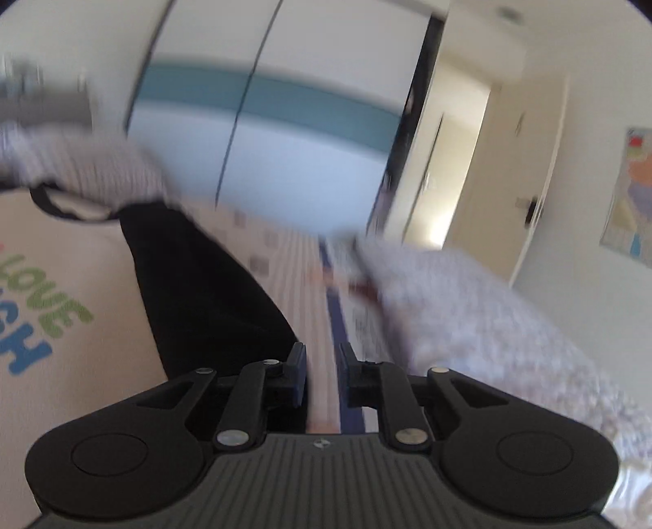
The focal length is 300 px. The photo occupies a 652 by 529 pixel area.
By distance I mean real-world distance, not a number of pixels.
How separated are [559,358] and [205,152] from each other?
5.855 feet

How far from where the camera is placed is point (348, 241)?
1.686m

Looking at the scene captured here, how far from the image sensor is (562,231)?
133.2 cm

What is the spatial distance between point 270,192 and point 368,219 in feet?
1.846

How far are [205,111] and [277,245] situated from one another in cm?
104.1

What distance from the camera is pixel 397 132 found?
149.7cm

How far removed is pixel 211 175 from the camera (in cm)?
154.9

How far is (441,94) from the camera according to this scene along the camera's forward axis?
2.401 metres

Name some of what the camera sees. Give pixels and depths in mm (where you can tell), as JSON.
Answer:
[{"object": "lilac quilt", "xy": [469, 318]}, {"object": "door", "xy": [509, 195], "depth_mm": 1720}]

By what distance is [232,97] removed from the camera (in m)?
1.405

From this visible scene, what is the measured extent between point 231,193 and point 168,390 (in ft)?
5.424

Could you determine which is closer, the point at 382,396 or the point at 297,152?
the point at 382,396

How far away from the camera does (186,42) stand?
1.258m

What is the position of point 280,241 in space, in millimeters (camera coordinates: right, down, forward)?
(-144, -121, 1067)

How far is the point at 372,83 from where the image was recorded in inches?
54.82

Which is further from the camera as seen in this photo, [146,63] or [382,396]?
[146,63]

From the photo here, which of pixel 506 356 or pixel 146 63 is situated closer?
pixel 506 356

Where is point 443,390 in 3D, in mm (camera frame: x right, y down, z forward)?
(33, 31, 72)
